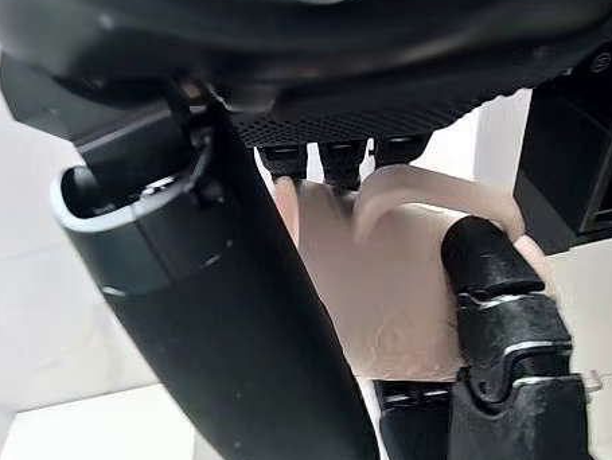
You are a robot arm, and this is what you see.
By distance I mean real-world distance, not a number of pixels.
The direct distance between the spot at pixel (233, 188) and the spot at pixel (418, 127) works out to 0.04 m.
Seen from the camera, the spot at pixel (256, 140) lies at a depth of 0.09 m.
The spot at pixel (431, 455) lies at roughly 0.18 m from the camera.
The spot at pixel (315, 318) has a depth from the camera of 0.07 m.
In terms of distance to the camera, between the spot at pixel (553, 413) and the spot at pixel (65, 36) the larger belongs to the spot at pixel (553, 413).
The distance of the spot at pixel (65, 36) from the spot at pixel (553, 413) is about 0.13 m.
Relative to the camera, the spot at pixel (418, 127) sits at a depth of 0.08 m.
